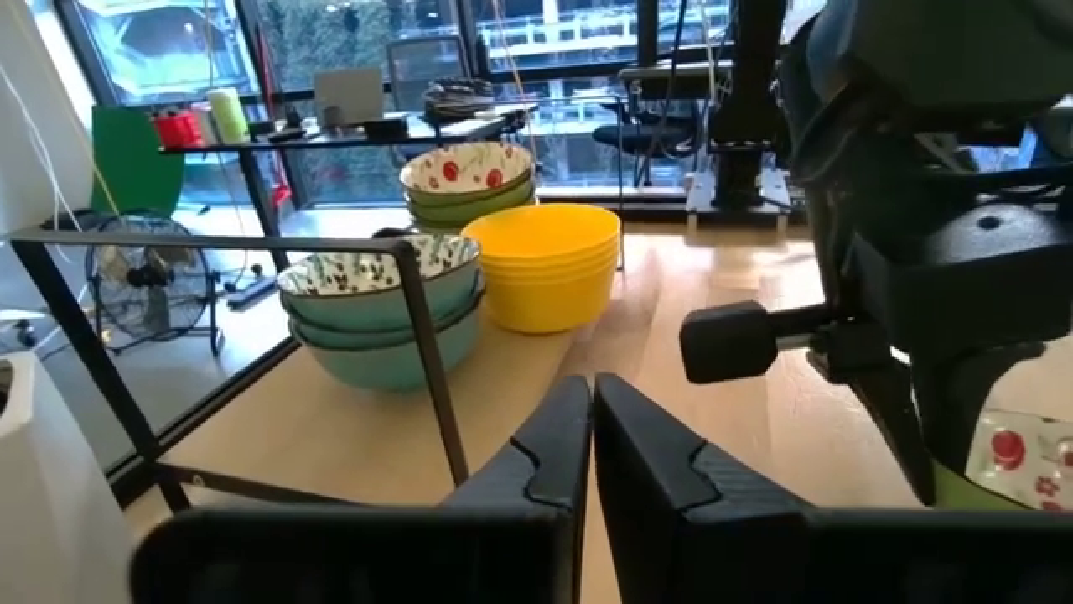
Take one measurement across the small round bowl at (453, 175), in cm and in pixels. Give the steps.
Real size ≈ 12.0 cm
Opposite edges: (402, 185), (532, 159)
Size in the image = √((532 − 402)² + (185 − 159)²) = 133 px
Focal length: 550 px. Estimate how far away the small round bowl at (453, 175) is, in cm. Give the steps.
Depth = focal length × real size ÷ size in the image = 550 × 12.0 ÷ 133 = 49.6 cm
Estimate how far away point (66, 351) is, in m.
2.499
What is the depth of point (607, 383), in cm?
10.0
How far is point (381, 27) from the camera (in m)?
3.235
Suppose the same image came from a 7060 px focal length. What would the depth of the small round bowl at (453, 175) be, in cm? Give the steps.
Depth = focal length × real size ÷ size in the image = 7060 × 12.0 ÷ 133 = 637.0 cm
